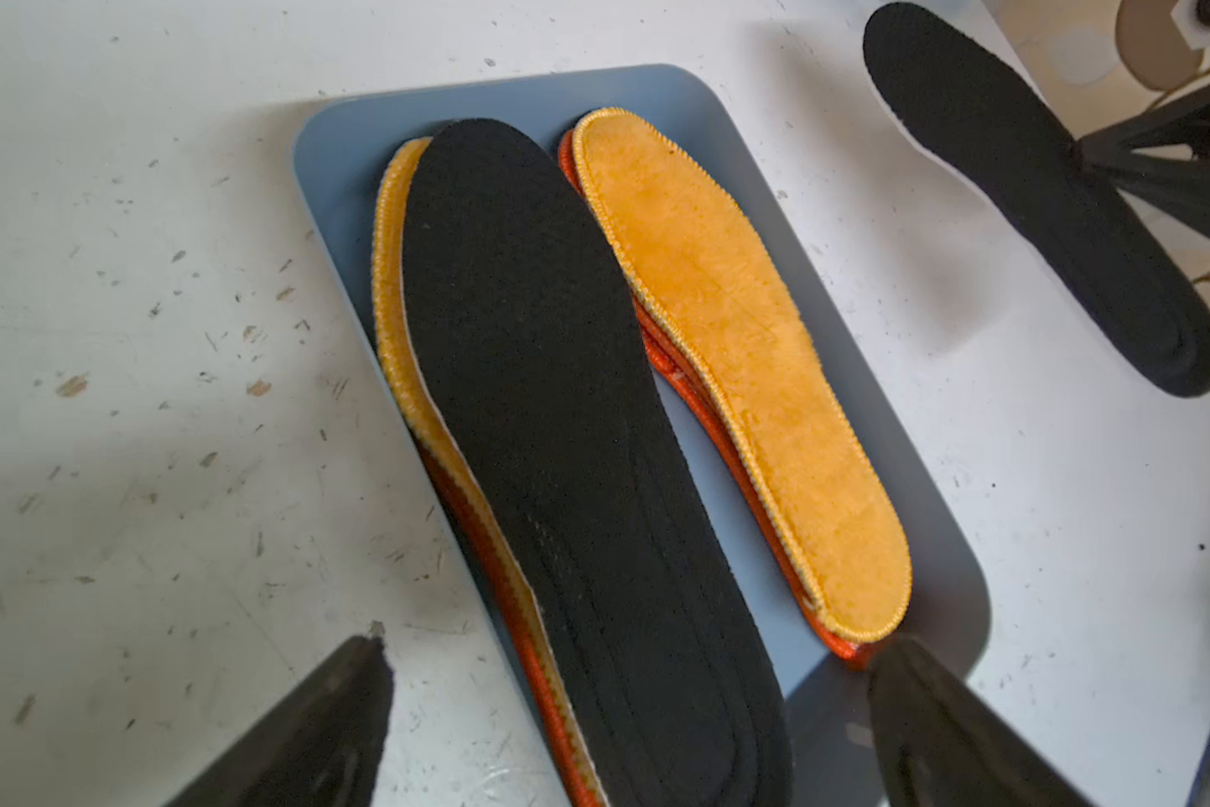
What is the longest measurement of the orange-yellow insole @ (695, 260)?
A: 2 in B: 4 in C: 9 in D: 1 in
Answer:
C: 9 in
